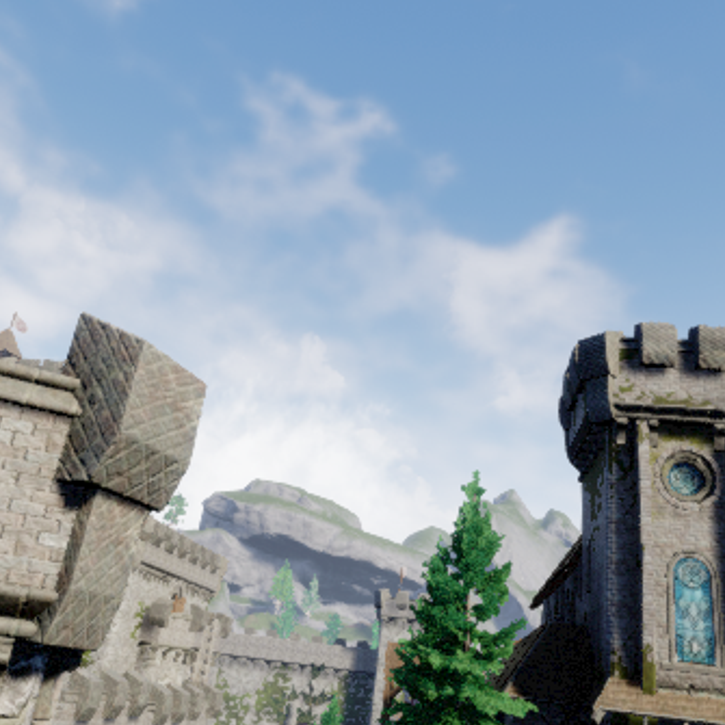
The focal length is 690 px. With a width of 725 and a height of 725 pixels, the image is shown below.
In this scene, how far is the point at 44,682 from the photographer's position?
26.2 feet

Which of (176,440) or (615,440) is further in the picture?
(615,440)

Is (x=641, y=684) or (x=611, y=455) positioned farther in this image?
(x=611, y=455)

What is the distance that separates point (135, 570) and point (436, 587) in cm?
3799

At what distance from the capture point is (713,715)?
22594 mm

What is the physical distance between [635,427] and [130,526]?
77.3ft

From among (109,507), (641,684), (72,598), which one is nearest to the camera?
(72,598)

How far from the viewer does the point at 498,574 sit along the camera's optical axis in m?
24.9

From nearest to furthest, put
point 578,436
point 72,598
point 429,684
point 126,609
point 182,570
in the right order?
point 72,598 → point 429,684 → point 578,436 → point 126,609 → point 182,570

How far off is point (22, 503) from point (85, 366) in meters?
1.80

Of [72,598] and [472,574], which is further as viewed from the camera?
[472,574]

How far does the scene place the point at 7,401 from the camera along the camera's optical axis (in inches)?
320

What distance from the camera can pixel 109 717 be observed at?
35.5 m

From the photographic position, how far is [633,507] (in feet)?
86.6

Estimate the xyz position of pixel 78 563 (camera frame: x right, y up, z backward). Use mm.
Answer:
(-3167, -2302, -7744)

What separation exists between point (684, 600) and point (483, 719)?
868 centimetres

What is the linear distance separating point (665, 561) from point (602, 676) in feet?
15.9

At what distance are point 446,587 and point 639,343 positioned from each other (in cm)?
1293

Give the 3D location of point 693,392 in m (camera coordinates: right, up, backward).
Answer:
(13.30, -1.36, -27.38)

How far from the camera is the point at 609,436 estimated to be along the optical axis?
91.2ft

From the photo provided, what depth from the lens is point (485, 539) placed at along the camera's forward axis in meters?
25.1

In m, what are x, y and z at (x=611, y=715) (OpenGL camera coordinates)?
(8.69, -12.37, -23.28)

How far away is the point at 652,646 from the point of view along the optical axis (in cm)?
2378
